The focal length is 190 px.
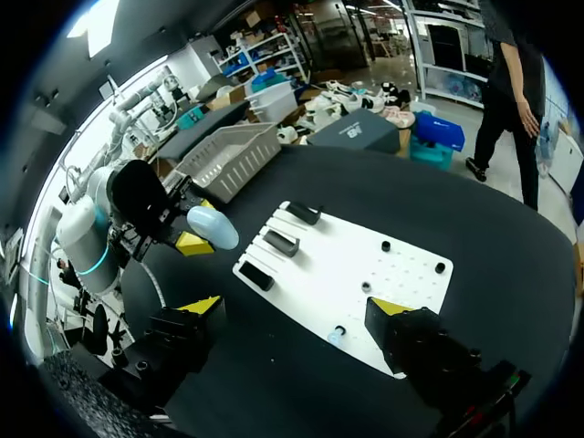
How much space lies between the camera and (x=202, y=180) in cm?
58.6

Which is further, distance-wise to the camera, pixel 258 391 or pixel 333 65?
pixel 333 65

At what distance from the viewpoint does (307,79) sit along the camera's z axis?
8.704 feet

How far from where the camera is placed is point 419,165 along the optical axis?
30.0 cm

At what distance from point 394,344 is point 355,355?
5.77 inches

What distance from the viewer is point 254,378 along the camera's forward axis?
0.656 feet

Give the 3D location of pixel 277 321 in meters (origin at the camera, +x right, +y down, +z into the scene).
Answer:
(-0.025, 0.126, 0.239)

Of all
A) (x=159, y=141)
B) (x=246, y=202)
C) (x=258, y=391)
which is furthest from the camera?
(x=159, y=141)

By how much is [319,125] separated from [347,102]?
19.4cm

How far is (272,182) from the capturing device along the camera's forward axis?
41.8 centimetres

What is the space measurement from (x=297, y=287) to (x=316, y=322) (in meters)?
0.054

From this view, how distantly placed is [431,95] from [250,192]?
3.192 m

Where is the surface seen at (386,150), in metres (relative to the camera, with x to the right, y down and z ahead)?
(0.349, -0.306, 0.642)

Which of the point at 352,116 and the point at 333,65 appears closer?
the point at 352,116

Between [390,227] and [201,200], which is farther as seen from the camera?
[390,227]

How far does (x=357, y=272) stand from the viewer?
0.233m

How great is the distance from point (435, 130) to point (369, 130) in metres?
0.645

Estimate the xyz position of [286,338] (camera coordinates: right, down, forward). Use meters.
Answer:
(-0.013, 0.142, 0.222)

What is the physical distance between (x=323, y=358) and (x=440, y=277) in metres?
0.174

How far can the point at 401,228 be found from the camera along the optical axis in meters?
0.250

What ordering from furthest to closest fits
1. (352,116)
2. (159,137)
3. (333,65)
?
(333,65) → (159,137) → (352,116)

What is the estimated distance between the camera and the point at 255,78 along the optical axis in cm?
191.8

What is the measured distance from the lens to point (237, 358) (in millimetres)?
224
